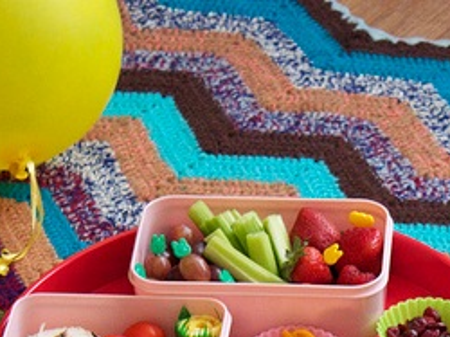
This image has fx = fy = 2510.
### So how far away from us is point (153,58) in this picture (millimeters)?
About 2157 mm.

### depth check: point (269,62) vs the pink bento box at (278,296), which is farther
The more distant is point (269,62).

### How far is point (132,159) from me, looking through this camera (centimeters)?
Point (132,159) sits about 204.0 cm away.

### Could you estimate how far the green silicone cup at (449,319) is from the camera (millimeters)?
It's about 1859 mm away.

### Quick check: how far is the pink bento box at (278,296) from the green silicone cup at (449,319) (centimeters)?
Roughly 12.9 cm in a straight line.

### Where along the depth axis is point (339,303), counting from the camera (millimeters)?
Somewhere near 1828 mm.

